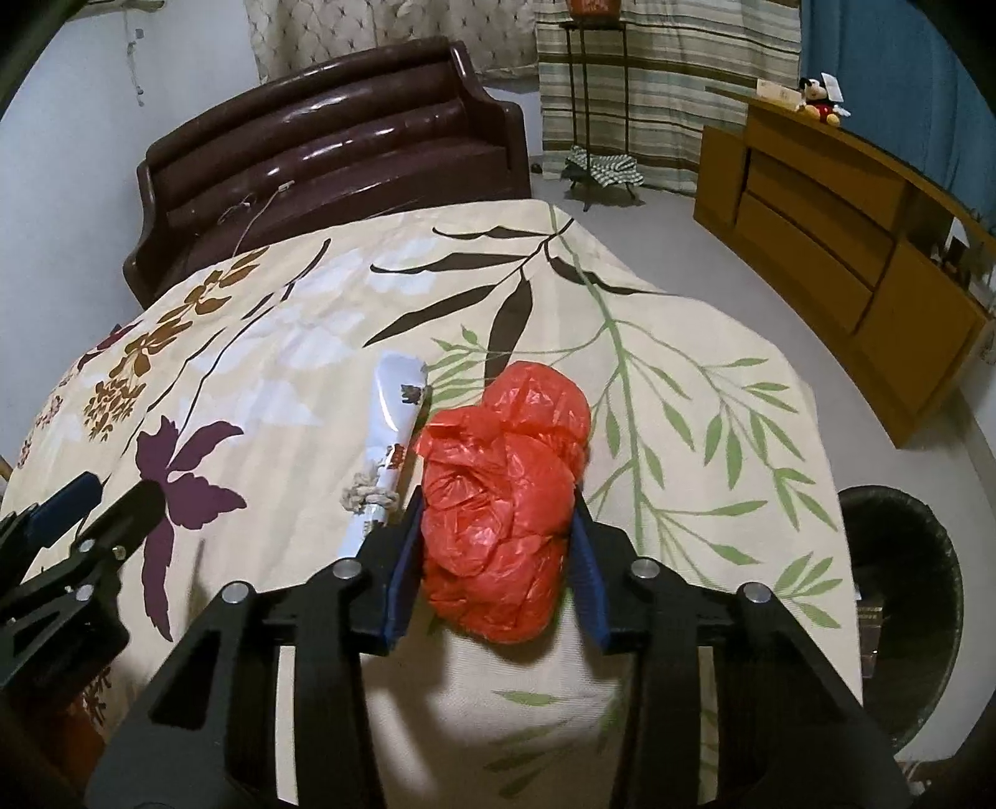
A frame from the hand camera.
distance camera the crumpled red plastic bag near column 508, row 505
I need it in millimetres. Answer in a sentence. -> The camera sees the crumpled red plastic bag near column 508, row 505 at a depth of 90 millimetres.
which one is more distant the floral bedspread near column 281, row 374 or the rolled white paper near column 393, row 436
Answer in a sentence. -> As for the floral bedspread near column 281, row 374 and the rolled white paper near column 393, row 436, the farther away is the floral bedspread.
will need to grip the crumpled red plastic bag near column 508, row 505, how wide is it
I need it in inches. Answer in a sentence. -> The real width of the crumpled red plastic bag near column 508, row 505 is roughly 1.5 inches.
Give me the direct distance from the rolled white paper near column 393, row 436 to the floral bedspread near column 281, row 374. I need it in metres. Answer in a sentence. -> The rolled white paper near column 393, row 436 and the floral bedspread near column 281, row 374 sit about 0.103 metres from each other.
